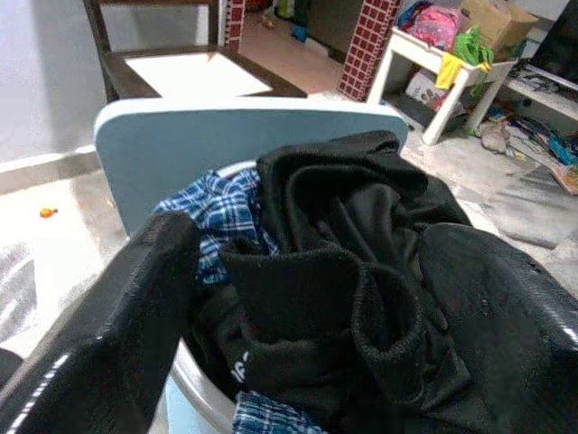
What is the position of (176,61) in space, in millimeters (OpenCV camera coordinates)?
(-298, -405, 949)

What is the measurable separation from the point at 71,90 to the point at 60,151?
19.3 centimetres

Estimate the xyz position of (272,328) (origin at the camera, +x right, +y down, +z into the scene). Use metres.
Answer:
(-0.011, 0.066, 0.219)

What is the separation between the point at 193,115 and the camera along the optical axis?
1.247ft

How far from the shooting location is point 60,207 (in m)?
1.06

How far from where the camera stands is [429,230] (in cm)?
10.1

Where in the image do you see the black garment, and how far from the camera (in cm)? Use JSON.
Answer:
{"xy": [352, 271], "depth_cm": 16.9}

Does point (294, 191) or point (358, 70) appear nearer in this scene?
point (294, 191)

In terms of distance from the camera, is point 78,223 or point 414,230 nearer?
point 414,230

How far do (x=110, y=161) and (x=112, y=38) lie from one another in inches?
32.32

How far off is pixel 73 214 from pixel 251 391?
103.0 centimetres

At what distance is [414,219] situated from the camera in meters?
0.29

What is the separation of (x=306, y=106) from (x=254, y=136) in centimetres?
7.1

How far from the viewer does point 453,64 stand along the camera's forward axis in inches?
62.61

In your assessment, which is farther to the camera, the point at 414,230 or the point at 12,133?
the point at 12,133

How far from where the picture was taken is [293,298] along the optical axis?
0.20 m

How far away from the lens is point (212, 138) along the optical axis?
0.40 m

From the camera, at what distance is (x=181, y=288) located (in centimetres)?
8.5
